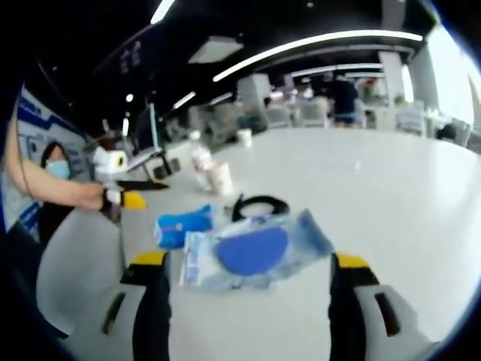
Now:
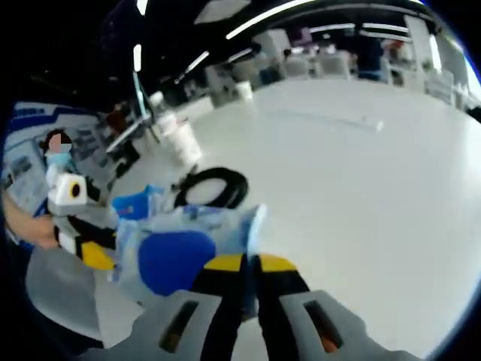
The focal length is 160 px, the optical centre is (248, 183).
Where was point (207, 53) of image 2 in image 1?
[194, 93]
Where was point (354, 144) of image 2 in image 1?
[342, 177]
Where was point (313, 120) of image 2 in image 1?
[311, 165]
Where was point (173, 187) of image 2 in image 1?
[227, 208]
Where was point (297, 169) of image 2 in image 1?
[314, 194]
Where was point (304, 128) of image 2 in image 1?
[308, 170]
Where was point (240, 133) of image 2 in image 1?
[258, 173]
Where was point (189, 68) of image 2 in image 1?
[175, 107]
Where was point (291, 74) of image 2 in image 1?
[273, 120]
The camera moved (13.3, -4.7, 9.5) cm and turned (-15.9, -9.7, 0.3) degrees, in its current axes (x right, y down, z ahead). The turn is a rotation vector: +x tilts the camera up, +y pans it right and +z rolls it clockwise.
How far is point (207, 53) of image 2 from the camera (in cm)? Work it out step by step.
Match in image 1: (194, 93)
Lens distortion: too large to triangulate
Depth by eye ≈ 348.9 cm
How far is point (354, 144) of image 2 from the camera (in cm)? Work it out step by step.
Match in image 1: (342, 177)
Lens distortion: too large to triangulate
Depth by eye ≈ 19.8 cm
